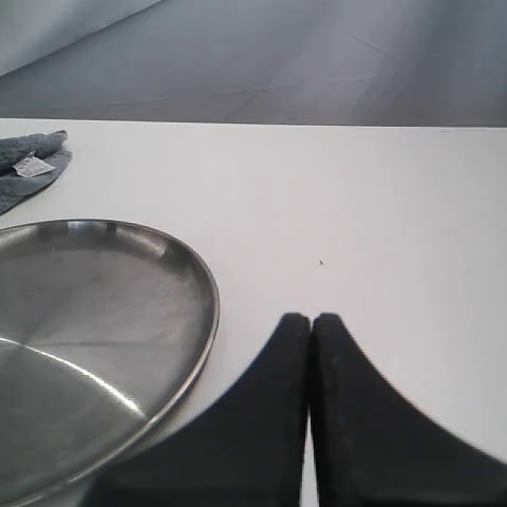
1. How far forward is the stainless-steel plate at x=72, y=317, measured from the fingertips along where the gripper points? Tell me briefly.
Approximately 23cm.
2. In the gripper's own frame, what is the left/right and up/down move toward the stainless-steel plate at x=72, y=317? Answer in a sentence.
Go 16cm to the left and 11cm down.
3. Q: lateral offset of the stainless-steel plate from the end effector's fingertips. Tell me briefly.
From here, 16cm to the left.
